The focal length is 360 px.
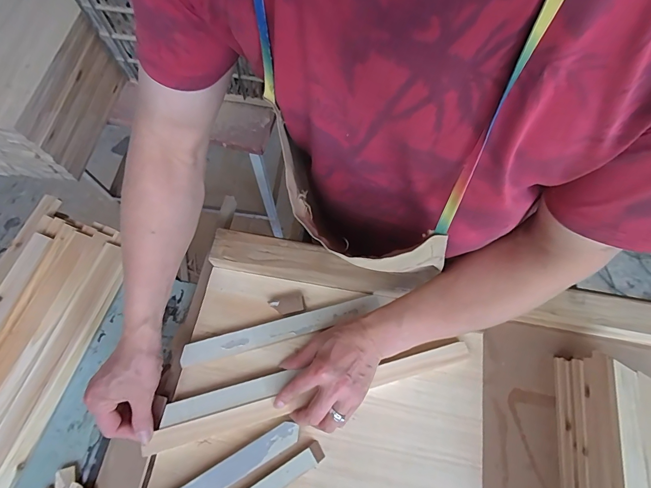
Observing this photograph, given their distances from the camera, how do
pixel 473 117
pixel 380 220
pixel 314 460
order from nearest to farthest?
pixel 473 117
pixel 380 220
pixel 314 460

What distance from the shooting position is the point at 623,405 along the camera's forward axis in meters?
0.42

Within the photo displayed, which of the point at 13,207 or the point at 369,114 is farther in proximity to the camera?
the point at 13,207

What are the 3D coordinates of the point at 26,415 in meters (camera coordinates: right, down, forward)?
(-0.422, 0.242, 0.510)

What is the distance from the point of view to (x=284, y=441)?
0.47 m

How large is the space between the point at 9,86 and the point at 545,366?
1018 mm

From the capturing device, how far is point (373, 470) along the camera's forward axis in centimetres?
47.3

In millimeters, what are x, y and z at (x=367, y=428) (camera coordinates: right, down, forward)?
(57, 250, 489)

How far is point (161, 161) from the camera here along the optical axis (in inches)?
16.42

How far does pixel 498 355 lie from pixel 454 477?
18.0cm

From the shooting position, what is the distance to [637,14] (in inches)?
6.20

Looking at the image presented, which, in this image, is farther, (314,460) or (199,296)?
(199,296)

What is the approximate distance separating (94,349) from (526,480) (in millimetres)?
652

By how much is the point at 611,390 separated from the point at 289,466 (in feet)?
1.33

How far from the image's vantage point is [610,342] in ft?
1.85

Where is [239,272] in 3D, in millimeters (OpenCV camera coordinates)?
(-134, 45, 565)

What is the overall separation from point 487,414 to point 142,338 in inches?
18.65

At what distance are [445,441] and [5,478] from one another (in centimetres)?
59.3

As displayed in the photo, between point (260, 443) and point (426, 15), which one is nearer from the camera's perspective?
point (426, 15)

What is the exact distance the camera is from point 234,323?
0.54 m

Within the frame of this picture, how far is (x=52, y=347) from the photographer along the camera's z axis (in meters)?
0.54

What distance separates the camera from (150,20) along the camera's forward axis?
294 mm

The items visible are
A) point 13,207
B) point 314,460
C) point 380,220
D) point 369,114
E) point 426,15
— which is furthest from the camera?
point 13,207
